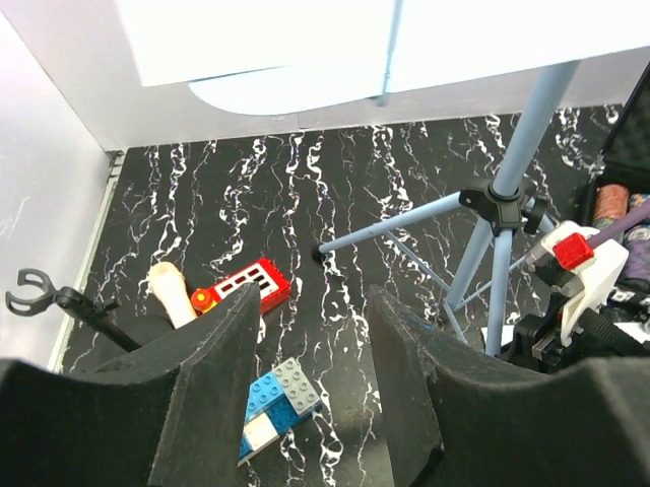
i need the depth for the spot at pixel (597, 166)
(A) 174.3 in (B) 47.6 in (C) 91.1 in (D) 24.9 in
(D)
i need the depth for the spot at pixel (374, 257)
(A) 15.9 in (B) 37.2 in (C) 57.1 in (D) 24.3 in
(D)
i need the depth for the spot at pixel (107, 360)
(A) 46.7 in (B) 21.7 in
(B)
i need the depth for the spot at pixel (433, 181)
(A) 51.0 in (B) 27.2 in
(B)
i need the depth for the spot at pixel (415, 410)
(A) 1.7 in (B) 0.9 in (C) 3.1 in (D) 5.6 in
(C)
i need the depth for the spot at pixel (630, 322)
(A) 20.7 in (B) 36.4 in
(A)
